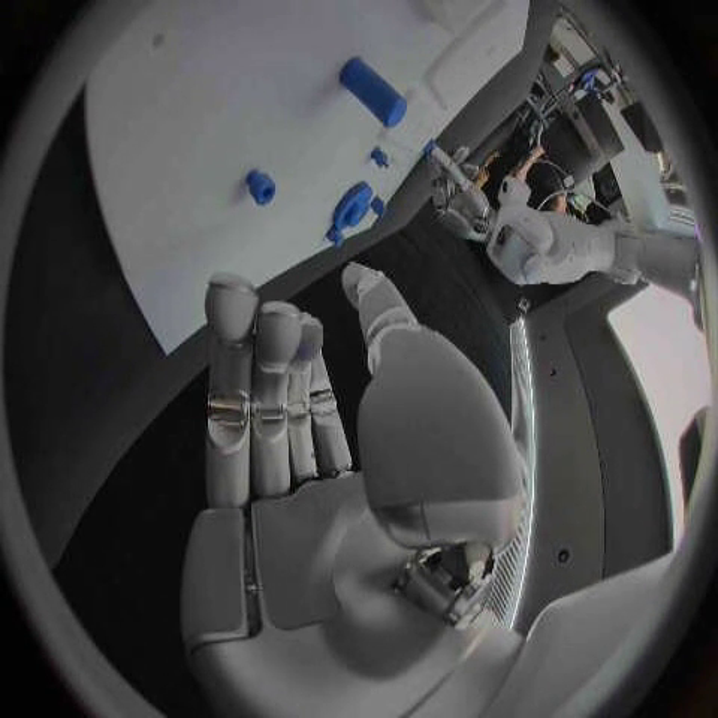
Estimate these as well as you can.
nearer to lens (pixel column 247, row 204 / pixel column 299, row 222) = pixel column 247, row 204
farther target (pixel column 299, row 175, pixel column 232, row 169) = pixel column 299, row 175
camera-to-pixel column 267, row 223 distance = 0.15 metres
